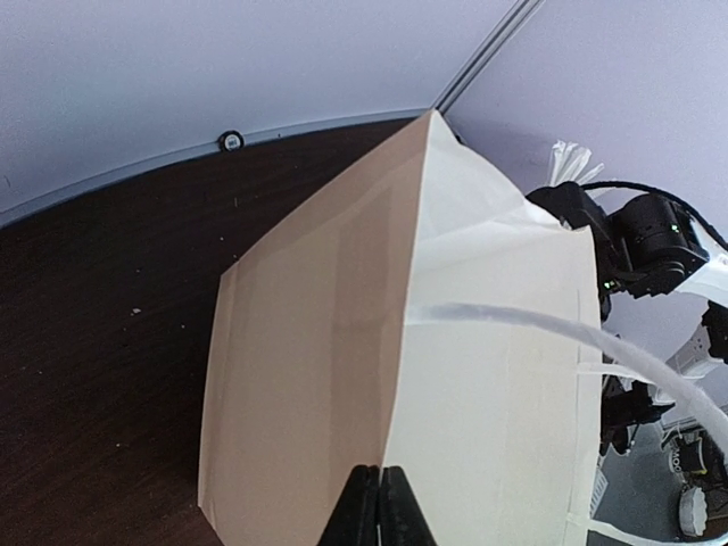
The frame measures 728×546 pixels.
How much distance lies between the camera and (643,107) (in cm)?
56.7

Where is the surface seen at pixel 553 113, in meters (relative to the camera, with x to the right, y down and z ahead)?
(0.385, -0.368, 0.705)

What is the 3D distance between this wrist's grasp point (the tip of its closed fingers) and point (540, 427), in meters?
0.144

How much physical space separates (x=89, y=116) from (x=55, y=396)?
1.000ft

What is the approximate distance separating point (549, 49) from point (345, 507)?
0.872 metres

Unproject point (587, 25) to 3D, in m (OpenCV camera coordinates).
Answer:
(0.428, -0.520, 0.565)

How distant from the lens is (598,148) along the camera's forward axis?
0.668 meters

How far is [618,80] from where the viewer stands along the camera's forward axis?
1.896ft

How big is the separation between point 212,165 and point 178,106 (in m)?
0.099

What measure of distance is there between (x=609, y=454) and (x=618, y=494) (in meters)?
0.087

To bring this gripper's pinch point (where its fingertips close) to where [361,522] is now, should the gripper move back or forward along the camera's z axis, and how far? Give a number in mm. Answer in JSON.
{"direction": "back", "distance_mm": 27}

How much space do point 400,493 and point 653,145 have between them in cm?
81.1

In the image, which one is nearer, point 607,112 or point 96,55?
point 96,55

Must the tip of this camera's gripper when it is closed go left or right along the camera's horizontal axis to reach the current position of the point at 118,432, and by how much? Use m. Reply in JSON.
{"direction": "left", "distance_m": 0.247}

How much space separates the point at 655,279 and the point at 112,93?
574 millimetres

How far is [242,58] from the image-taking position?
0.414 meters

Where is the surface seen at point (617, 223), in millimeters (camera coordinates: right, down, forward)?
(230, -58, 310)

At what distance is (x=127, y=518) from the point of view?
260 millimetres

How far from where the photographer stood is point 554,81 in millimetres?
671

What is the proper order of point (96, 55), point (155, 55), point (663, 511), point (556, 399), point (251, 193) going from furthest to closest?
point (663, 511) → point (251, 193) → point (155, 55) → point (96, 55) → point (556, 399)

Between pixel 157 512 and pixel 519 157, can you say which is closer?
pixel 157 512

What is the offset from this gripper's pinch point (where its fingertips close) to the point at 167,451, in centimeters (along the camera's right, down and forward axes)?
(-20.1, 10.8, 21.8)

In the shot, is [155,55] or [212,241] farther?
[212,241]

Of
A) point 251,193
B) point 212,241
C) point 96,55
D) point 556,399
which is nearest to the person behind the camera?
point 556,399

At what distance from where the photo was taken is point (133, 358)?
13.09 inches

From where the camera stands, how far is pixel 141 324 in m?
0.352

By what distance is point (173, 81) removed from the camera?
371 millimetres
